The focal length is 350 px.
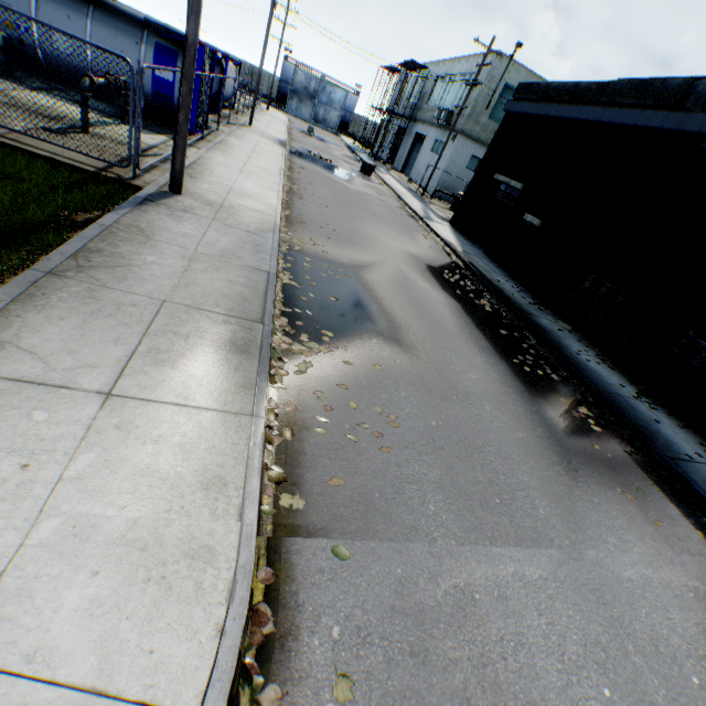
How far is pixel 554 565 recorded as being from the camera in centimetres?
397

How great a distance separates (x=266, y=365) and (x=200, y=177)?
814cm

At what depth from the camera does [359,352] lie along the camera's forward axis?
604cm

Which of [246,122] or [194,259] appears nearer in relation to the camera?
[194,259]

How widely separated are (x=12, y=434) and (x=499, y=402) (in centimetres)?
651

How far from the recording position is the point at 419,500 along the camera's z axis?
399 centimetres

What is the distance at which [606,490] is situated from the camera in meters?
5.51

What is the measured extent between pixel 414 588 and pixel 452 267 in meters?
12.1

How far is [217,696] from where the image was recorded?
2.05 metres

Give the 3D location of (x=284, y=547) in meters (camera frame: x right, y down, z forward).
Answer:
(-0.59, 1.68, 3.04)

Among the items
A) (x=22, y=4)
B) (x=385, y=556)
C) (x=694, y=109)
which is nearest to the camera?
(x=385, y=556)

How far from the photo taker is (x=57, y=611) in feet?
6.83

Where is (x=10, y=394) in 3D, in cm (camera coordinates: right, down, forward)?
(-292, 35, 301)

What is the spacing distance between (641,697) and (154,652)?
4.11 metres

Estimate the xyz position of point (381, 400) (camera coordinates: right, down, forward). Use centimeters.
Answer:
(41, 71, 519)

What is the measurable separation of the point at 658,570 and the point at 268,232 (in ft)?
30.0

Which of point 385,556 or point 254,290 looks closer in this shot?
point 385,556

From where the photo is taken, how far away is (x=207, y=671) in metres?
2.12

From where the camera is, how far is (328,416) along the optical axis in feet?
14.8

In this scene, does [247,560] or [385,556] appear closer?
[247,560]

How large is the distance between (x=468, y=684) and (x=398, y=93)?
4251cm

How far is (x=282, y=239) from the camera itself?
8.94 m

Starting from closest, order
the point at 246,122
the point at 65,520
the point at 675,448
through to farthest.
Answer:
1. the point at 65,520
2. the point at 675,448
3. the point at 246,122
